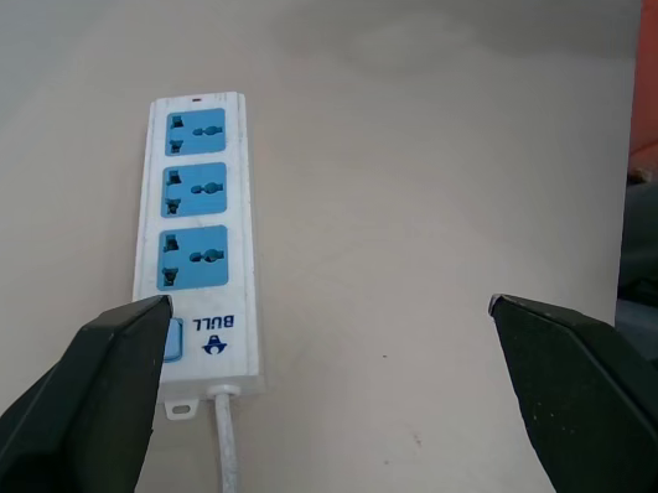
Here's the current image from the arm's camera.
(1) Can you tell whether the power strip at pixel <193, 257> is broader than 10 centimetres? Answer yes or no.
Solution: No
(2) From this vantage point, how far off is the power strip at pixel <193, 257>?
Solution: Roughly 0.231 metres
